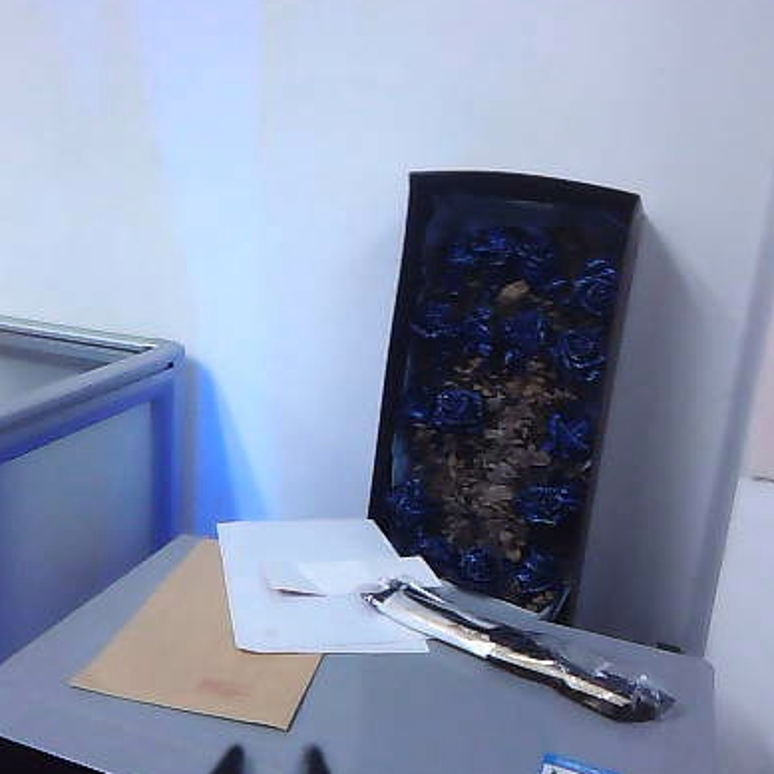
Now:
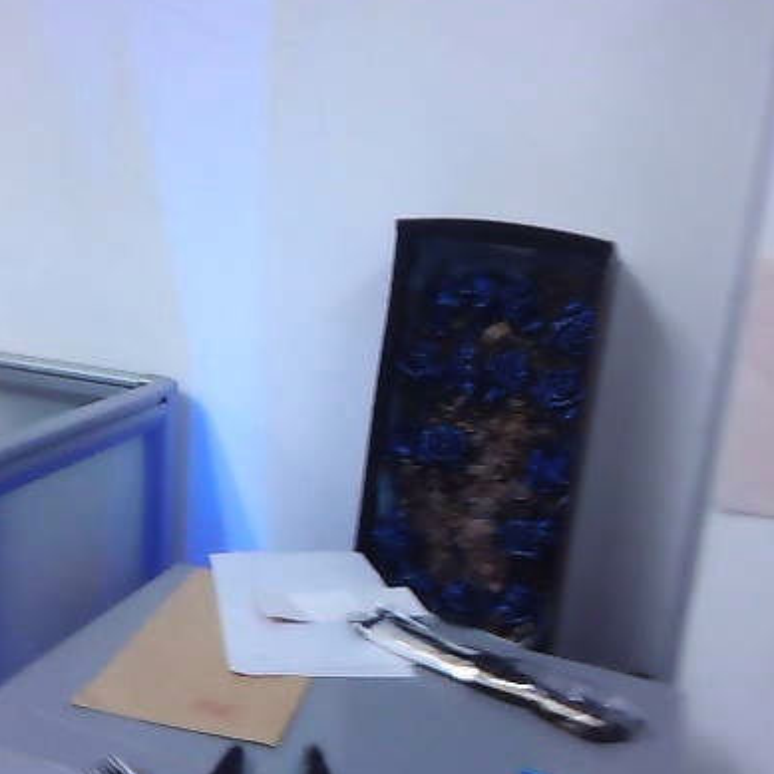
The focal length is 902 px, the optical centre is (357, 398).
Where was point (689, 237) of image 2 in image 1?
[719, 190]
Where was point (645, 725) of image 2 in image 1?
[674, 702]
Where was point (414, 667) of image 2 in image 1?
[429, 642]
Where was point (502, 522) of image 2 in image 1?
[520, 488]
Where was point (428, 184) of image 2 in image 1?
[443, 136]
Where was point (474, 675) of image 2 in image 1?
[492, 650]
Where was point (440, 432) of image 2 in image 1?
[456, 396]
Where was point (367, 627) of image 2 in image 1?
[380, 600]
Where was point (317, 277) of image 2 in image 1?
[327, 236]
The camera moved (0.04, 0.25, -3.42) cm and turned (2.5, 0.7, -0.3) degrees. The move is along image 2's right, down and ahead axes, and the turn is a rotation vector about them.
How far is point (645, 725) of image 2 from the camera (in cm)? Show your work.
Match in image 1: (674, 702)
Lens distortion: small
Corrected for the turn = (674, 702) rotated by (-2.5, -0.7, 0.3) degrees = (665, 747)
Disparity in y = 747 - 725 = 22 px
Pixels from centre = 747 - 398 = 349 px
Depth = (focal length * move down - pixels from centre * move ahead) / disparity = (902 * 0.25 - 349 * (-3.42)) / 22 = (225.5 - (-1193.58)) / 22 = 1419.08 / 22 = 64.5 cm
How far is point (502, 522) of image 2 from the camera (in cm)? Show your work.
Match in image 1: (520, 488)
Lens distortion: small
Corrected for the turn = (520, 488) rotated by (-2.5, -0.7, 0.3) degrees = (509, 529)
Disparity in x = 509 - 502 = 7 px, too small to triangulate
Estimated depth ~ 90.2 cm
